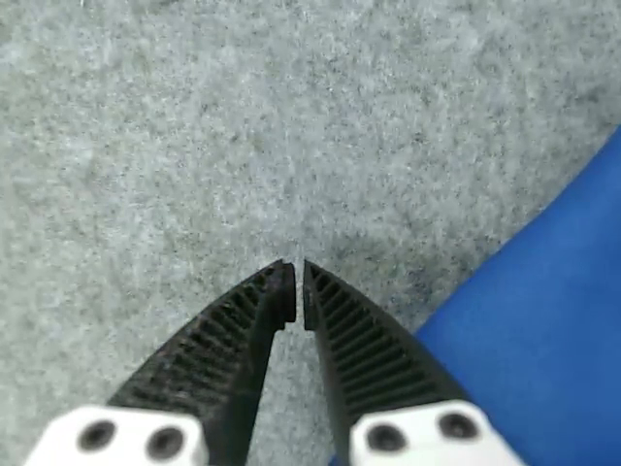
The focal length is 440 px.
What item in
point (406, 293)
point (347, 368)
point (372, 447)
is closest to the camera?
point (372, 447)

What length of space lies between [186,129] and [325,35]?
5.9 cm

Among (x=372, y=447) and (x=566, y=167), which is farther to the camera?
(x=566, y=167)

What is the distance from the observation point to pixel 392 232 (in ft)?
0.479

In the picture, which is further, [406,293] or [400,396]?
[406,293]

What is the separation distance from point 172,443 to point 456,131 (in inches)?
4.92

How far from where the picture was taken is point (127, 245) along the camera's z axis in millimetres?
150

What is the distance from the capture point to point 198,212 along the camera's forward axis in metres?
0.150

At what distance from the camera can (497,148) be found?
0.148m

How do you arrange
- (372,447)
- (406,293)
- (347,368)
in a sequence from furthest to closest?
(406,293) → (347,368) → (372,447)

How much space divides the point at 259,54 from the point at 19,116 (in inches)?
3.47

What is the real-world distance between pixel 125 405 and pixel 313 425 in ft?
0.239

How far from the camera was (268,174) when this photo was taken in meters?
0.150

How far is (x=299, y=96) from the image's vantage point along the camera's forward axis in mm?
153

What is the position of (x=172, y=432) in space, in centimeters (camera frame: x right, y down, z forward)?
(-2.3, 3.5, 7.5)

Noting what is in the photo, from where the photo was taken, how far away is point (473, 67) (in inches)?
5.95

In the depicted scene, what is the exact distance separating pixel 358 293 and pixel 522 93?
9.3 centimetres

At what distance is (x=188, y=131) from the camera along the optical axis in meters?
0.154

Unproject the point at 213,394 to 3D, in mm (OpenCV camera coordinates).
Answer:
(-18, 33, 86)

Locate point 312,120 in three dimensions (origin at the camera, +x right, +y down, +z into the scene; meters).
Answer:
(0.003, -0.036, 0.151)

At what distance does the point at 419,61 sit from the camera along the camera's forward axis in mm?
152

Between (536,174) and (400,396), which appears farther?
(536,174)

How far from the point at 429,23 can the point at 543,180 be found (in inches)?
2.60
